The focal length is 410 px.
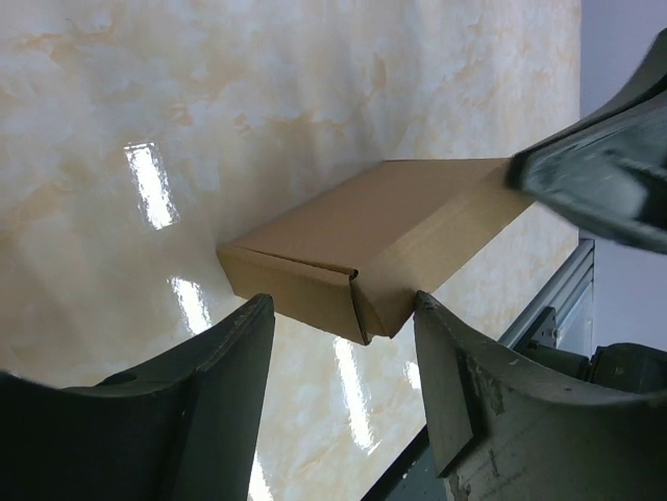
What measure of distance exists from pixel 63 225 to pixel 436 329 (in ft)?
0.433

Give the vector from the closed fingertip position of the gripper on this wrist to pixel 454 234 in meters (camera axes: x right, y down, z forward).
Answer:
(0.045, -0.026, 0.011)

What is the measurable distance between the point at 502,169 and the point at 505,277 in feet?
0.895

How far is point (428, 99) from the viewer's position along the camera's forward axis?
0.293 metres

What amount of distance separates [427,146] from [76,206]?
230mm

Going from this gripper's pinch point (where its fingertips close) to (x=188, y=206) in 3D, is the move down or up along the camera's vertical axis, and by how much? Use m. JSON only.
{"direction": "up", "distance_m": 0.038}

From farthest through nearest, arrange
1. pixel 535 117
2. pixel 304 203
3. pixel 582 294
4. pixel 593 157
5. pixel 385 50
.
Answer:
pixel 582 294
pixel 535 117
pixel 385 50
pixel 304 203
pixel 593 157

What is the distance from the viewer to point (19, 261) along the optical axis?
13.5cm

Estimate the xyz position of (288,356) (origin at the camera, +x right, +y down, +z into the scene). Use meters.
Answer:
(-0.028, 0.058, 0.225)

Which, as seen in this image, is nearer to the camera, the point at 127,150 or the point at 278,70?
the point at 127,150

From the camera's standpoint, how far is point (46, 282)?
5.56 inches

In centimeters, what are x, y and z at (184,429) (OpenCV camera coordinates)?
(-2.6, 3.0, 6.8)

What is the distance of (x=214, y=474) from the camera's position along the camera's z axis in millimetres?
83

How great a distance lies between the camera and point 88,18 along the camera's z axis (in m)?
0.141

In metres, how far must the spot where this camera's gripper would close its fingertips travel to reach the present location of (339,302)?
0.015

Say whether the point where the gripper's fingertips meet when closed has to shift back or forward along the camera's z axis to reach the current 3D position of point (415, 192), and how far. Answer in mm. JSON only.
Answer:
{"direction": "forward", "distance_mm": 36}

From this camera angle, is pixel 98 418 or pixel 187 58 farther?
pixel 187 58

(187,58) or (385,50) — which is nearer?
(187,58)

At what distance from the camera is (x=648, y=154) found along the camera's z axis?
0.156 metres

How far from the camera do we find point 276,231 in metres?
0.188

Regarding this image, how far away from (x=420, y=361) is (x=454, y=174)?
99 millimetres

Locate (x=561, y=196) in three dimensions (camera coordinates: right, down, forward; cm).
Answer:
(8.3, -2.0, 15.2)

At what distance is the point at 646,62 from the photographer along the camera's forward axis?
0.602 ft

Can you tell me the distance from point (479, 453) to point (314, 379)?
0.578 feet

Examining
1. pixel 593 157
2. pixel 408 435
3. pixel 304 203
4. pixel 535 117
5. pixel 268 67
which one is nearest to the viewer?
pixel 593 157

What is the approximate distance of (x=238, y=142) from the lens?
0.619 feet

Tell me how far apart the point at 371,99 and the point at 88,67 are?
0.156 meters
